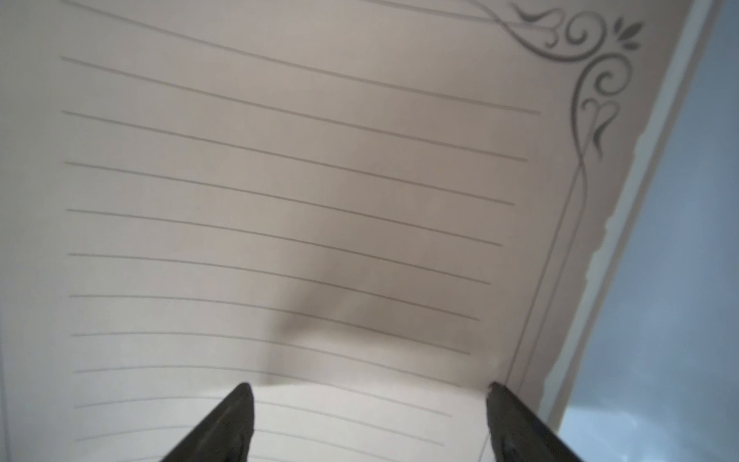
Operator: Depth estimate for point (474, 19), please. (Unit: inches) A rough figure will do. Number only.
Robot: 3
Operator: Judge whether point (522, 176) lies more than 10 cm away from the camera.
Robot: Nope.
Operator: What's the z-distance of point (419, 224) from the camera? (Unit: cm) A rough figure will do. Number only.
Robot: 9
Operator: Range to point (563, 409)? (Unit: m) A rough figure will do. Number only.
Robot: 0.09
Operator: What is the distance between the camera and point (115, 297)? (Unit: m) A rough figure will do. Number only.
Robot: 0.10
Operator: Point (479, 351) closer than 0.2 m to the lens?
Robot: Yep.
